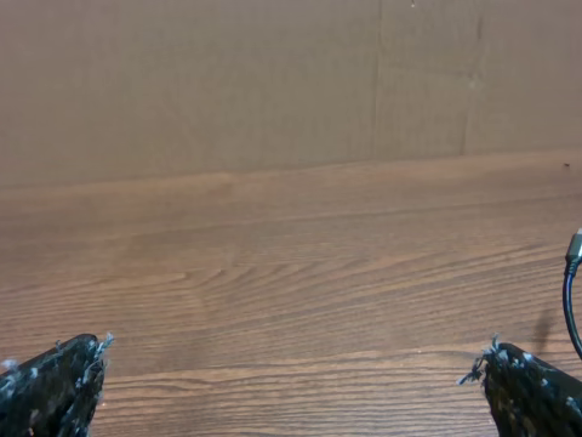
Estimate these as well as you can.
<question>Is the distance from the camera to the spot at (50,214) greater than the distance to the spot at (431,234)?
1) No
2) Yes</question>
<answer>2)</answer>
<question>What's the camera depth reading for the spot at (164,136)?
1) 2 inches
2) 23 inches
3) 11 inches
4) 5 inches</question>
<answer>2)</answer>
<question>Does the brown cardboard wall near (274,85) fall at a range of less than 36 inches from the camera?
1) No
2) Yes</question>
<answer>2)</answer>
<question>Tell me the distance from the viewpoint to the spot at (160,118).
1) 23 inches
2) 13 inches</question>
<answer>1)</answer>
